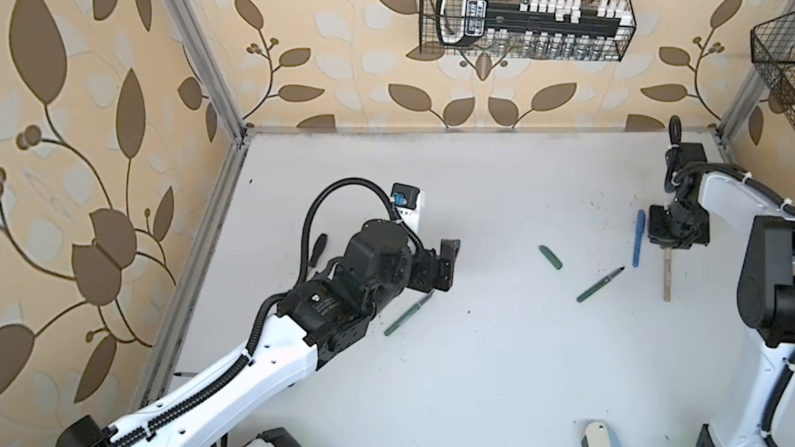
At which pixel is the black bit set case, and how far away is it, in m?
(535, 25), 0.846 m
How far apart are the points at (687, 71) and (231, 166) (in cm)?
106.8
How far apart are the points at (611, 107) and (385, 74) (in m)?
0.530
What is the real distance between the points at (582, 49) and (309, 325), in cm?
64.1
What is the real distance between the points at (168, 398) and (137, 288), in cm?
52.4
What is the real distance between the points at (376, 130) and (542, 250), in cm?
50.4
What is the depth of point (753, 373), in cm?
59.2
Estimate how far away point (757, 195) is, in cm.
64.4
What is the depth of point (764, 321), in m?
0.549
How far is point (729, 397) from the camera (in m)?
0.641
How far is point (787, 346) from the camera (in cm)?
56.7
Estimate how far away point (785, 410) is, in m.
0.600
